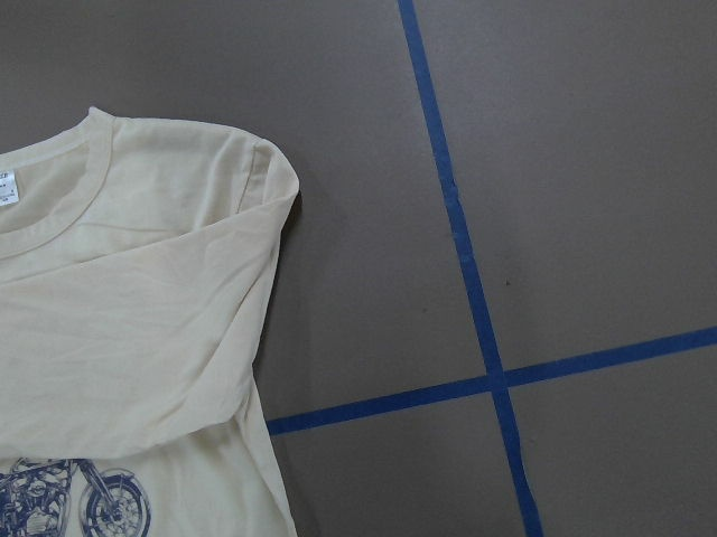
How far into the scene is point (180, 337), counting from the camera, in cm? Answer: 34.0 centimeters
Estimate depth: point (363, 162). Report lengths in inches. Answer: 13.7 inches
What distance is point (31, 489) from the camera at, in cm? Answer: 34.9 centimeters
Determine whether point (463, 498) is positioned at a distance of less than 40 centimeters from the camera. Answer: Yes
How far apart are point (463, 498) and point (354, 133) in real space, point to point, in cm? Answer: 24.3 centimeters
